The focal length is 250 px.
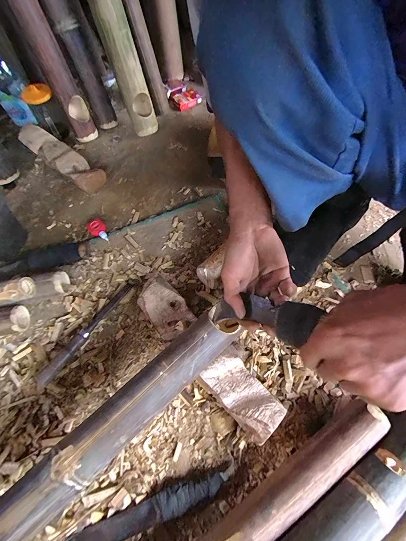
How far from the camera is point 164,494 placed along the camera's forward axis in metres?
0.380

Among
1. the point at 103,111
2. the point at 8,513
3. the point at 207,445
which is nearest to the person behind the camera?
the point at 8,513

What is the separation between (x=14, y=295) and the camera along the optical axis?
16.58 inches

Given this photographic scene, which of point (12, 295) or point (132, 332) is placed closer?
point (12, 295)

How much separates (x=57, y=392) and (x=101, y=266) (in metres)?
0.262

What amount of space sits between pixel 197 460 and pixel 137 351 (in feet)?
0.681

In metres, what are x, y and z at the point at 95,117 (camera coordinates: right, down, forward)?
(-0.319, -0.452, 0.740)

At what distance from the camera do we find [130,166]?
28.71 inches

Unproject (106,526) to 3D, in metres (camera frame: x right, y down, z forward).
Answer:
(-0.139, 0.370, 0.361)

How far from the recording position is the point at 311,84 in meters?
0.169

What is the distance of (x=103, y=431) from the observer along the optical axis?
32.9cm

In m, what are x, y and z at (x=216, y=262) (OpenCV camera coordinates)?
(0.028, -0.016, 0.509)

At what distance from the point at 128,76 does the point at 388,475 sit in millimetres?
959

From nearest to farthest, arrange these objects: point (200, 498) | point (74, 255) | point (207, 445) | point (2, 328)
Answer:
1. point (200, 498)
2. point (207, 445)
3. point (2, 328)
4. point (74, 255)

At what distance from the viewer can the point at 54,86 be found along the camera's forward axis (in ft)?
2.177

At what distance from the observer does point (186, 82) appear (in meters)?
0.924

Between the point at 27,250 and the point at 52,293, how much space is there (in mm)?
164

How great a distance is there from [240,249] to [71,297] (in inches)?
15.21

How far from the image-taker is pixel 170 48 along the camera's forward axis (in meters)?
0.823

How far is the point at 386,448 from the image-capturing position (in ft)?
1.213

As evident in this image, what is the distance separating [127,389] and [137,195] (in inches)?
19.53

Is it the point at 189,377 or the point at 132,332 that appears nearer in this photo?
the point at 189,377

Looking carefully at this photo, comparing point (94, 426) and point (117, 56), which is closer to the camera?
point (94, 426)
